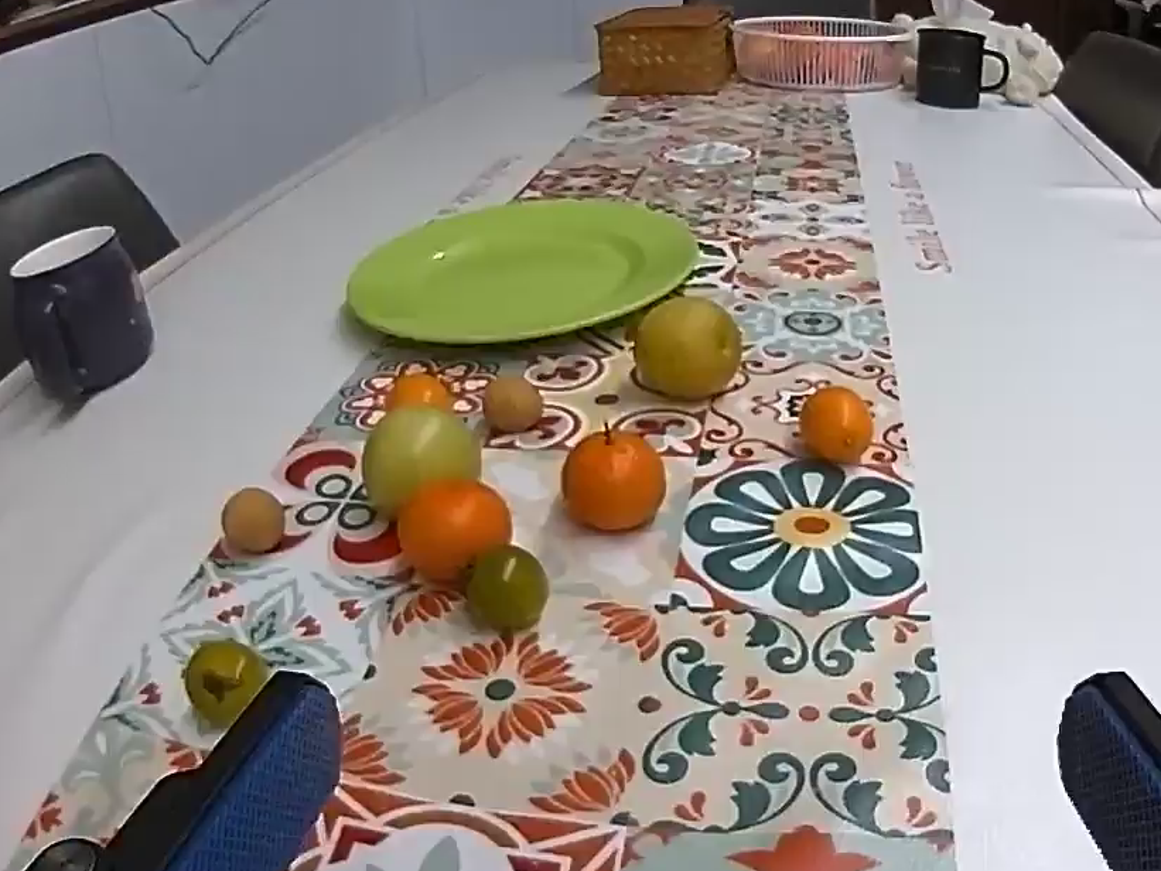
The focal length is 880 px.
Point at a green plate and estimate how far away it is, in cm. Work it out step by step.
Position in the image: (559, 265)
Edge pixels: (348, 304), (694, 237)
Size in pixels = √((694 − 348)² + (304 − 237)²) = 352 px
True size ≈ 21.9 cm
Distance from the camera = focal length × true size ÷ size in pixels = 880 × 21.9 ÷ 352 = 54.8 cm
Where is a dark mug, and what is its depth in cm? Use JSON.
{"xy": [79, 303], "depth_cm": 41.7}
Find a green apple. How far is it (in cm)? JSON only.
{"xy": [417, 448], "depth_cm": 32.3}
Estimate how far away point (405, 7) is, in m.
1.928
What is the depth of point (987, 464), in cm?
36.9
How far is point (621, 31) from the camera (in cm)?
102.9
